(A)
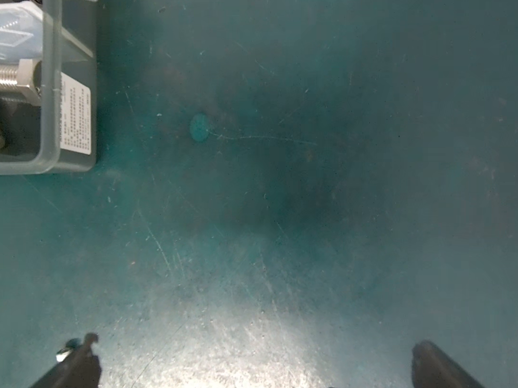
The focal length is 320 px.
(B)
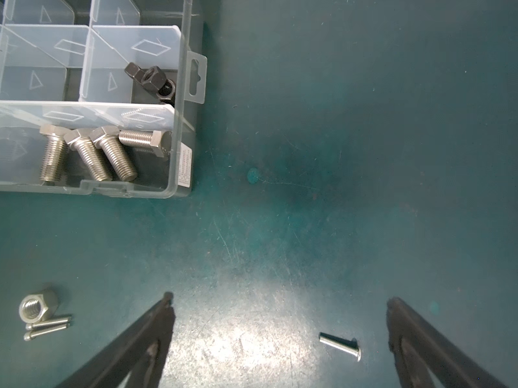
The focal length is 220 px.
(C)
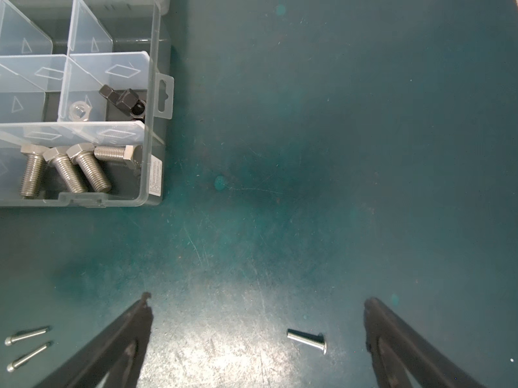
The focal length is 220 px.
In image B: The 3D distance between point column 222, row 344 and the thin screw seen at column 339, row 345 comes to 11.1 centimeters.
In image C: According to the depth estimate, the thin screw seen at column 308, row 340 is 21.9 centimeters from the camera.
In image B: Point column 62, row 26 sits 19.4 centimeters from the camera.
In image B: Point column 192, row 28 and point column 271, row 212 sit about 17.8 centimeters from each other.
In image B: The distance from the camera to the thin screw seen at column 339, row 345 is 20.1 centimeters.
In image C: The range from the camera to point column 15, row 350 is 21.9 centimeters.
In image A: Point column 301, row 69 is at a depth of 18.9 centimeters.
